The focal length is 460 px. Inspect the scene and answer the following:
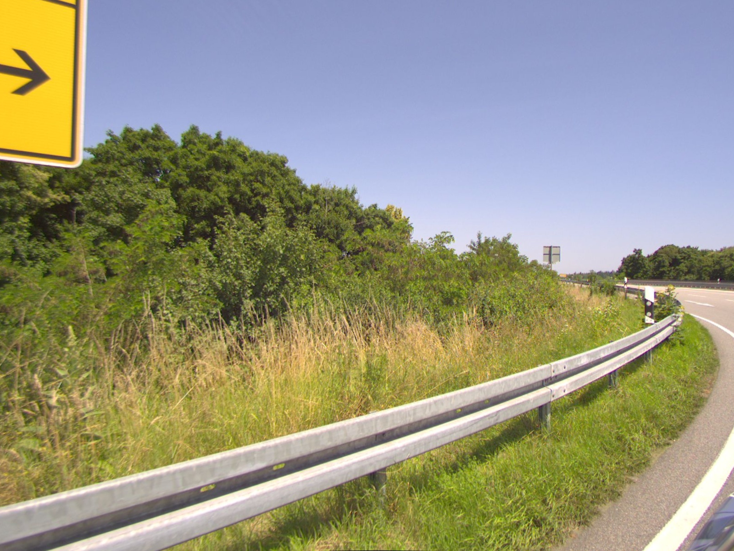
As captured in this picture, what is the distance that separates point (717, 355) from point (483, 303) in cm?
462

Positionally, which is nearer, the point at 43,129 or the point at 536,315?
the point at 43,129

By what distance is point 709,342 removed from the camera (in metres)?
9.21

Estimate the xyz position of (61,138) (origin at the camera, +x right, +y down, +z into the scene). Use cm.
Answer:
(-205, -88, 310)

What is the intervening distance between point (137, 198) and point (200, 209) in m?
9.47

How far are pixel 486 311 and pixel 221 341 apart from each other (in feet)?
20.1

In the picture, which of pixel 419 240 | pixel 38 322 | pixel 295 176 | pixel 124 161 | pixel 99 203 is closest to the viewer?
pixel 38 322

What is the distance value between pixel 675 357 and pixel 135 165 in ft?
105

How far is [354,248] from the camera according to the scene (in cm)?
1166

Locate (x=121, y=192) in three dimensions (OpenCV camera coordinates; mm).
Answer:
(-10960, -3587, 20635)

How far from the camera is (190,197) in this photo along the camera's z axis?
98.4ft

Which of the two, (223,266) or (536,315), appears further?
(536,315)

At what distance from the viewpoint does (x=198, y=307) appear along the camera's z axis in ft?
22.3

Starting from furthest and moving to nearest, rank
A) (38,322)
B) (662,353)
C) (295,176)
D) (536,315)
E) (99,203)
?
(295,176), (99,203), (536,315), (662,353), (38,322)

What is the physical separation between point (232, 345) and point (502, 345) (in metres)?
4.67

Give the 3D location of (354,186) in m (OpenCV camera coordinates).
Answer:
(-1.11, -8.07, 42.89)

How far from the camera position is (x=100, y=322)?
19.2 feet

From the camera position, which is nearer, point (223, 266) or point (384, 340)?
point (223, 266)

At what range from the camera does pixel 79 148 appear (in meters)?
3.20

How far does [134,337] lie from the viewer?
6712mm

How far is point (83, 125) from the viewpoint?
317 centimetres

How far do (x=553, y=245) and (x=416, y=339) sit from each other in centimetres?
4706

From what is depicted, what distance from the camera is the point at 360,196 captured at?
143ft
